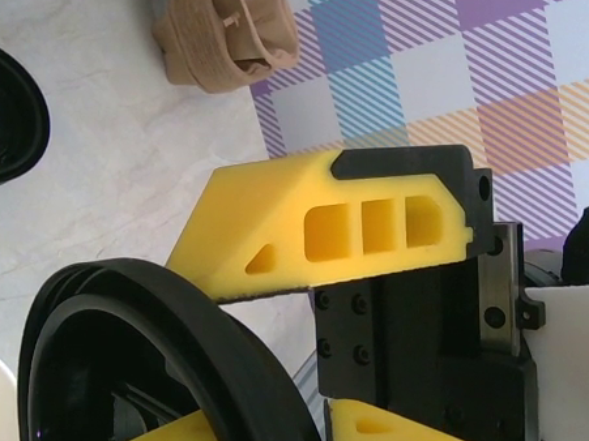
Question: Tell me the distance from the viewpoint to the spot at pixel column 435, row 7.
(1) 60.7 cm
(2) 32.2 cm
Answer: (1) 60.7 cm

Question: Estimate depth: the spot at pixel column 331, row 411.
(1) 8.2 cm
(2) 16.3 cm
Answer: (1) 8.2 cm

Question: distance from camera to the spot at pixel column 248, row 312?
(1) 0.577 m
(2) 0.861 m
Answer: (1) 0.577 m

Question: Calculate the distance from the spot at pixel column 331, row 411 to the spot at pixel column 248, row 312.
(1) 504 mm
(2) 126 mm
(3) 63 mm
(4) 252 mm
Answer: (1) 504 mm

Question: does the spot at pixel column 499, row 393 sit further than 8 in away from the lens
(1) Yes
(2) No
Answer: (2) No

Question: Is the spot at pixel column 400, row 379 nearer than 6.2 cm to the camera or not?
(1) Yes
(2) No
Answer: (2) No

